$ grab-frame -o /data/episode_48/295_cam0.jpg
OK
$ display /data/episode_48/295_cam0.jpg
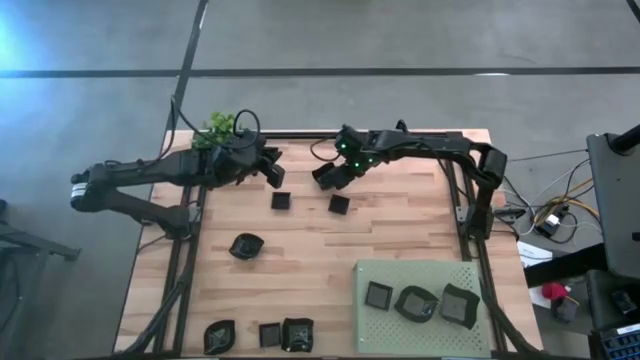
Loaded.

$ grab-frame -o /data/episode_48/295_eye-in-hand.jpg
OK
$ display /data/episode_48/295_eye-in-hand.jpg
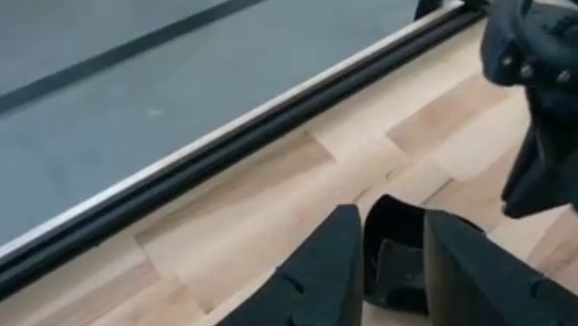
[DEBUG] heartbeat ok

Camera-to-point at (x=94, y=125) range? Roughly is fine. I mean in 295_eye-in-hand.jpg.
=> Roughly 159 centimeters from the viewpoint.
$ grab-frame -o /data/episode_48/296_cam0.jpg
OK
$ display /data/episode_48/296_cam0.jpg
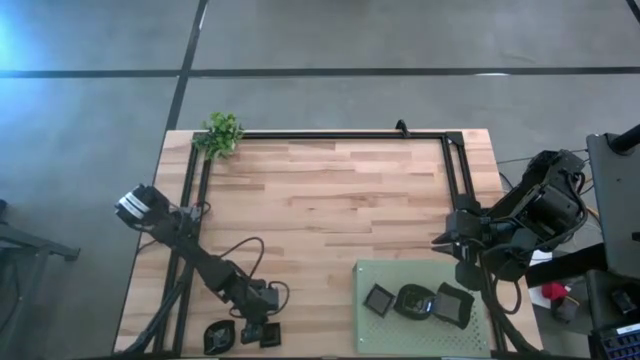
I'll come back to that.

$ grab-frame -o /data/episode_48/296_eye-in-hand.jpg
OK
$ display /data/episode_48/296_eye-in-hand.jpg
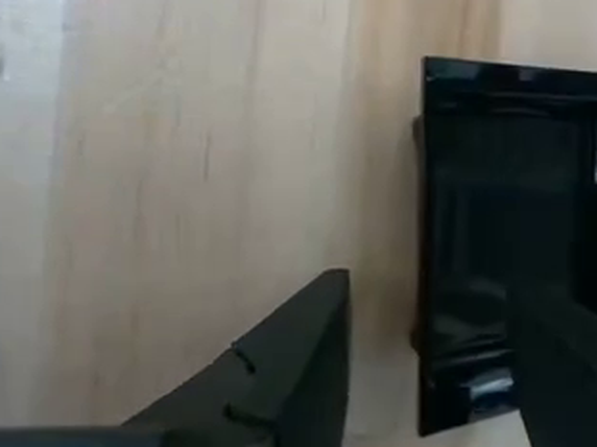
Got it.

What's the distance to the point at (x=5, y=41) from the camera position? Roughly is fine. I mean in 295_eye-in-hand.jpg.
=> About 181 centimeters from the camera.
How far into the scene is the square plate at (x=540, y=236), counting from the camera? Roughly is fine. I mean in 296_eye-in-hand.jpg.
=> Roughly 11 centimeters.
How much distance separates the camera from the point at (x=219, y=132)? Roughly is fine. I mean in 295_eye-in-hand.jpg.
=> The point at (x=219, y=132) sits about 48 centimeters away.
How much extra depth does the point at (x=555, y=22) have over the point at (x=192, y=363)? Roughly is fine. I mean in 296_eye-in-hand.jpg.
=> The point at (x=555, y=22) is 2 centimeters farther back.
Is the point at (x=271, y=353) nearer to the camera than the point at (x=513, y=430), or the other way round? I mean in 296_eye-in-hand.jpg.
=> The point at (x=271, y=353) is in front.
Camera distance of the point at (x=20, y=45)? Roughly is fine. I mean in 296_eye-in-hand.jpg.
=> That's 9 centimeters.
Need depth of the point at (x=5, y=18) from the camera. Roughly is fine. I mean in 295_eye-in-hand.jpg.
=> Estimated at 188 centimeters.
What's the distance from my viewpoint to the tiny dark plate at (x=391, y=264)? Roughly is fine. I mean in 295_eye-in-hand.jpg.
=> 39 centimeters from the camera.
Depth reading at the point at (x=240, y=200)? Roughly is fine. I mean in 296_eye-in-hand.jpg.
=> Maybe 10 centimeters.
